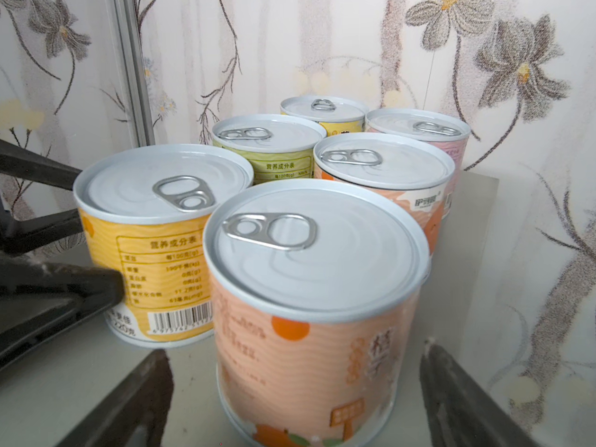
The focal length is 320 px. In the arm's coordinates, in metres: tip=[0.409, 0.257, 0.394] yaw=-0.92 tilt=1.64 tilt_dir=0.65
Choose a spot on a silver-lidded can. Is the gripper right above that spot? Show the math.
Silver-lidded can: pixel (316, 253)
Where the gripper would land: (291, 367)
Error right in the image ≈ 0.008 m
Error up in the image ≈ 0.020 m
Image right, in the arm's axes = (cos(yaw), sin(yaw)) = (cos(-0.92), sin(-0.92)) = (0.606, -0.796)
Image up, in the arm's axes = (-sin(yaw), cos(yaw)) = (0.796, 0.606)
Move = error right × image right + error up × image up = 0.008 × (0.606, -0.796) + 0.020 × (0.796, 0.606) = (0.021, 0.006) m
New position = tip + move = (0.409, 0.257) + (0.021, 0.006) = (0.430, 0.263) m
Length of the move = √(0.021² + 0.006²) = 0.022 m
Lined up (within 0.02 m)? 0.022 ≥ 0.02, so no
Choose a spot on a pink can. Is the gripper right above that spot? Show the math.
Pink can: pixel (430, 127)
Where the gripper would land: (291, 367)
Error right in the image ≈ 0.101 m
Error up in the image ≈ 0.164 m
Image right, in the arm's axes = (cos(yaw), sin(yaw)) = (cos(-0.92), sin(-0.92)) = (0.606, -0.796)
Image up, in the arm's axes = (-sin(yaw), cos(yaw)) = (0.796, 0.606)
Move = error right × image right + error up × image up = 0.101 × (0.606, -0.796) + 0.164 × (0.796, 0.606) = (0.192, 0.019) m
New position = tip + move = (0.409, 0.257) + (0.192, 0.019) = (0.601, 0.276) m
Length of the move = √(0.192² + 0.019²) = 0.193 m
Lined up (within 0.02 m)? 0.193 ≥ 0.02, so no
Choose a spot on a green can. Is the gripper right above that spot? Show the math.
Green can: pixel (275, 141)
Where the gripper would land: (291, 367)
Error right in the image ≈ -0.010 m
Error up in the image ≈ 0.127 m
Image right, in the arm's axes = (cos(yaw), sin(yaw)) = (cos(-0.92), sin(-0.92)) = (0.606, -0.796)
Image up, in the arm's axes = (-sin(yaw), cos(yaw)) = (0.796, 0.606)
Move = error right × image right + error up × image up = -0.010 × (0.606, -0.796) + 0.127 × (0.796, 0.606) = (0.095, 0.085) m
New position = tip + move = (0.409, 0.257) + (0.095, 0.085) = (0.504, 0.342) m
Length of the move = √(0.095² + 0.085²) = 0.127 m
Lined up (within 0.02 m)? 0.127 ≥ 0.02, so no
